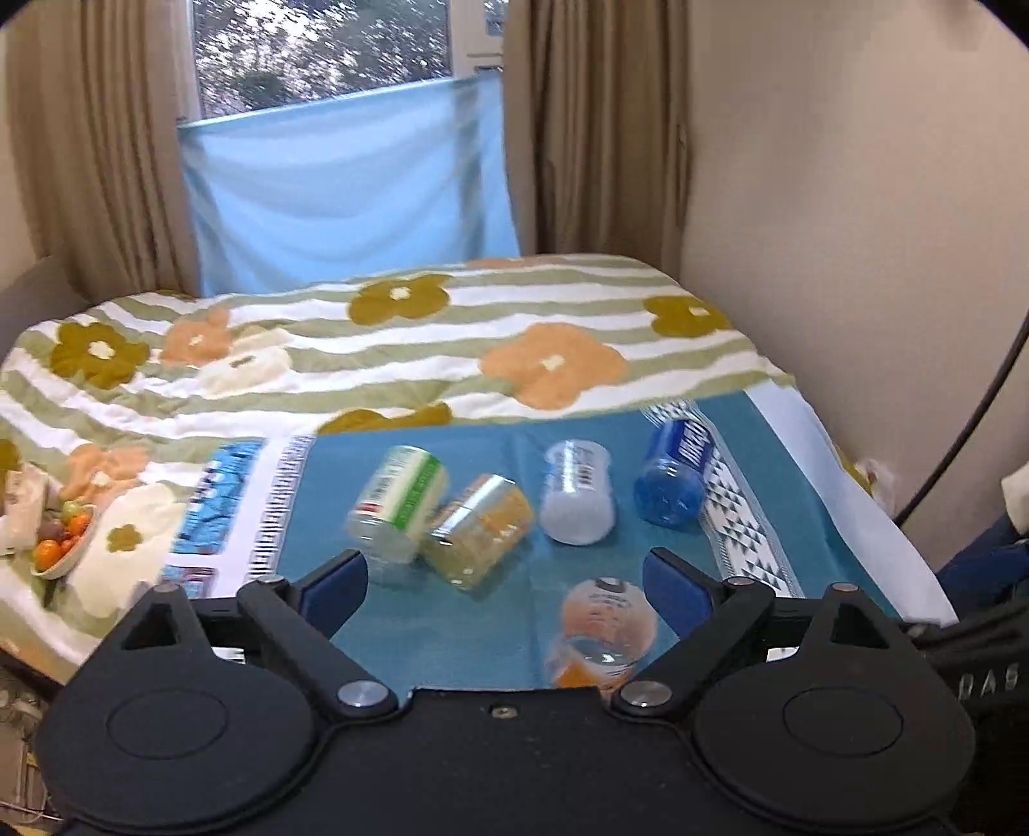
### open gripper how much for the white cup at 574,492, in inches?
2.2

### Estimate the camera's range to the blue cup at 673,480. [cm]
38.5

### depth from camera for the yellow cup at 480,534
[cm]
35.0

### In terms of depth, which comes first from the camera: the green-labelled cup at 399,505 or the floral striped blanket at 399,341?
green-labelled cup

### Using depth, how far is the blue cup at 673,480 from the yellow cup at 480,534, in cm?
16.7

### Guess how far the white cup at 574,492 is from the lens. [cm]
37.1

